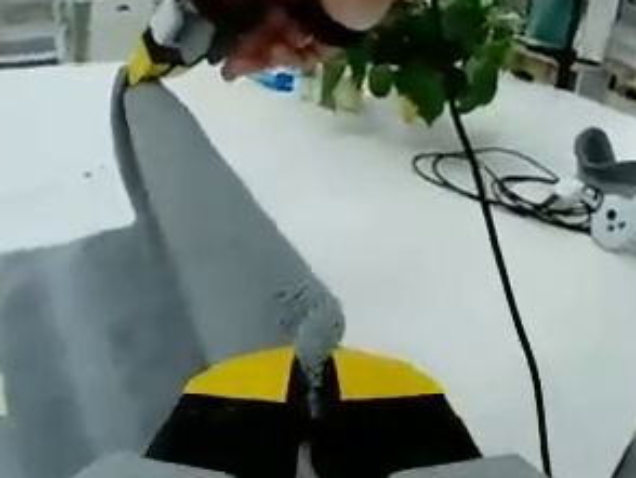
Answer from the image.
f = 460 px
### How far is the potted plant seen at (422, 48) from me, looking through this camera?
a: 302 millimetres b: 662 millimetres c: 1452 millimetres d: 138 millimetres
b

### Where along the depth axis is pixel (249, 1), counting from the camera?
a: 175 millimetres b: 269 millimetres
b

### Depth reading at pixel (526, 215)?
a: 606 millimetres b: 1080 millimetres
a

### I'm wondering how far pixel (526, 215) is from the potted plant seen at (422, 48).
a: 304 millimetres b: 509 millimetres
a

### Given pixel (474, 353) and pixel (35, 409), return the one farther from the camera.
a: pixel (35, 409) b: pixel (474, 353)
b

### Checking: how far is the grey towel seen at (120, 308) from my camera right now?
a: 3246 millimetres b: 352 millimetres c: 738 millimetres d: 1548 millimetres
b

